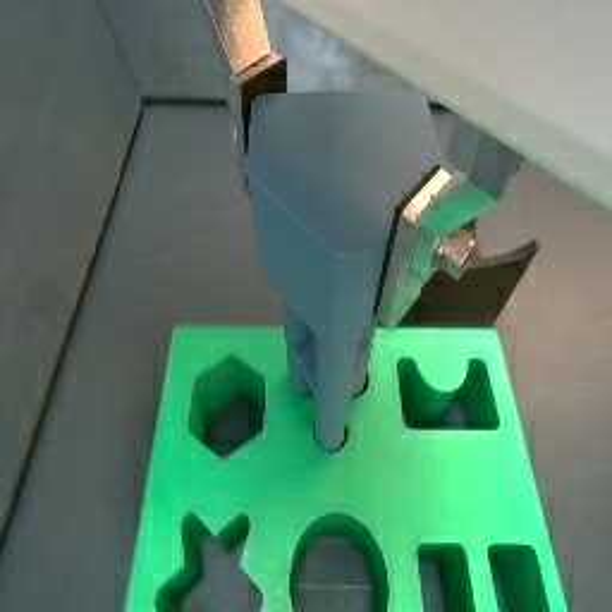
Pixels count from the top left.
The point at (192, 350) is 5 cm above the work surface.
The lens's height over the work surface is 28 cm.
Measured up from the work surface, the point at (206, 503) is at 5 cm.
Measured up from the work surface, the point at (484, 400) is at 4 cm.
